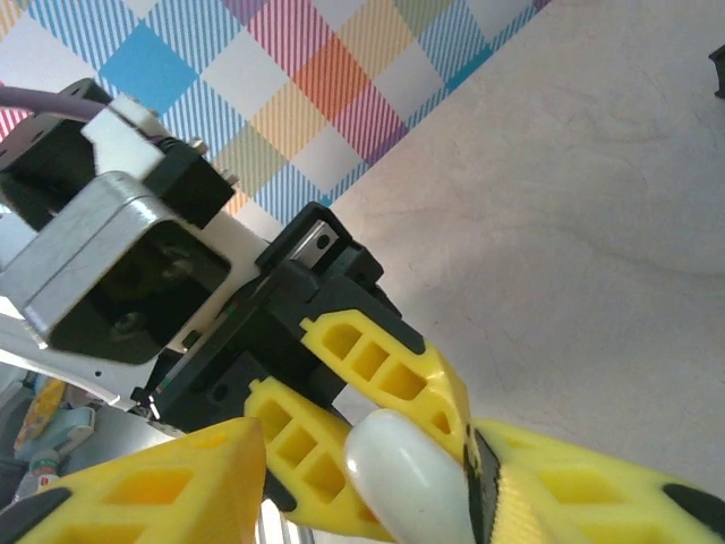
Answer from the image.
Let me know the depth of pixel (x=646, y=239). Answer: Approx. 35.2 centimeters.
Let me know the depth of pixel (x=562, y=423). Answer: Approx. 32.0 centimeters.
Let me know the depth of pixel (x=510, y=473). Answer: Approx. 6.7 centimeters.
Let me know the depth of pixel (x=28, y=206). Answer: Approx. 16.7 centimeters.
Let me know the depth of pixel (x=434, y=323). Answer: Approx. 44.3 centimeters.
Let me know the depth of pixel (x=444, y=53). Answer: Approx. 67.9 centimeters.
